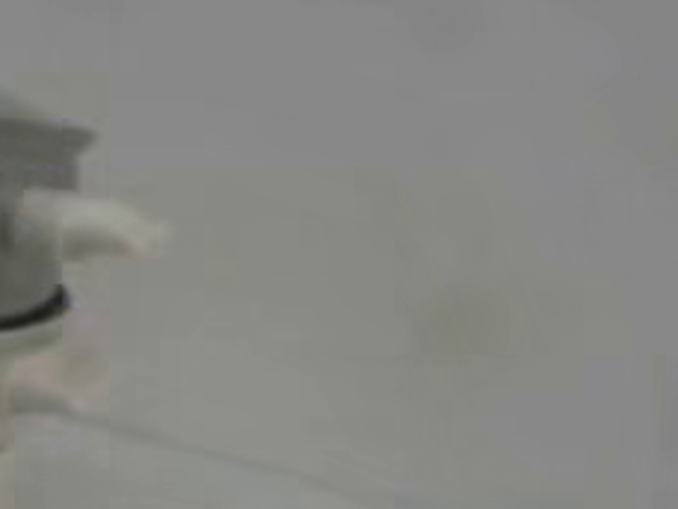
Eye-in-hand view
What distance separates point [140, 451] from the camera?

66.8 centimeters

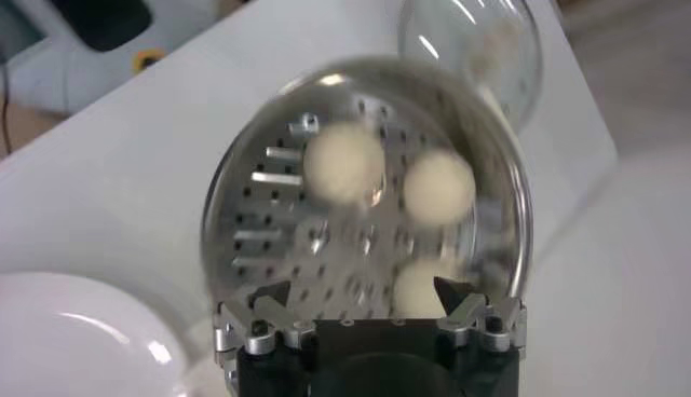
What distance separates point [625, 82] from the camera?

98.4 centimeters

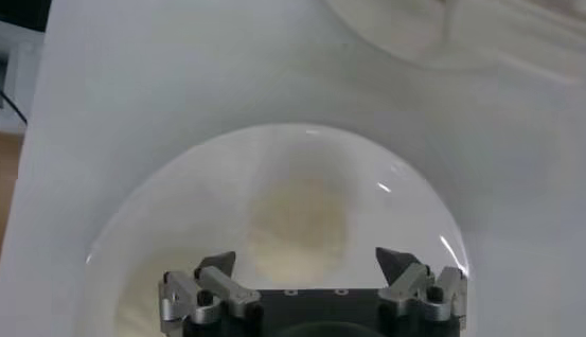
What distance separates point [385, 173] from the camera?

27.9 centimeters

